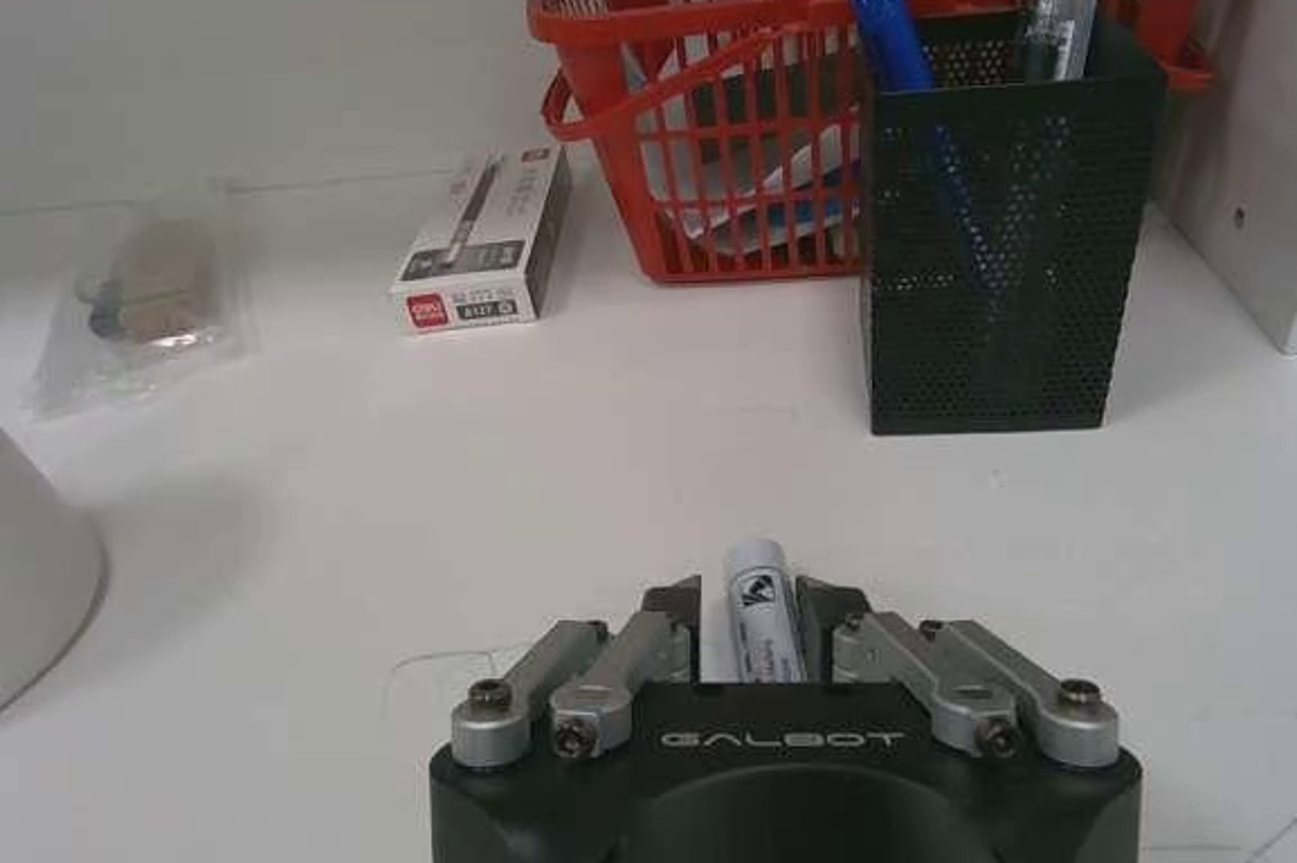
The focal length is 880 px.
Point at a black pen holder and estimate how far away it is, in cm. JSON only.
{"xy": [1005, 189], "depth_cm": 22.9}
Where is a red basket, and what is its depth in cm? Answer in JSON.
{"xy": [702, 37], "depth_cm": 29.6}
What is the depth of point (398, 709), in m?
0.219
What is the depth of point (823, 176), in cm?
33.4
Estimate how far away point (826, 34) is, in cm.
29.1
